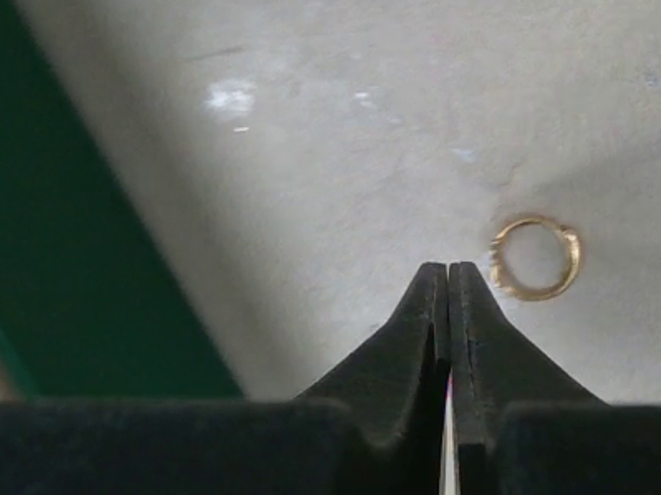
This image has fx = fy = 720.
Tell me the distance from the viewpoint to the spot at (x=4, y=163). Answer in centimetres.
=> It's 17.0 cm away.
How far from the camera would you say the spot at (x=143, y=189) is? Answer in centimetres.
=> 19.8 cm.
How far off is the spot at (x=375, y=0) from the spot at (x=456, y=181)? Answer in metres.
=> They're about 0.046 m apart.
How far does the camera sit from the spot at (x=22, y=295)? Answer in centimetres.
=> The camera is 16.0 cm from the spot at (x=22, y=295).
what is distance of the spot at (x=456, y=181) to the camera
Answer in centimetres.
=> Roughly 17.1 cm.
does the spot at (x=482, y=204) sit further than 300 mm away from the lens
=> nope
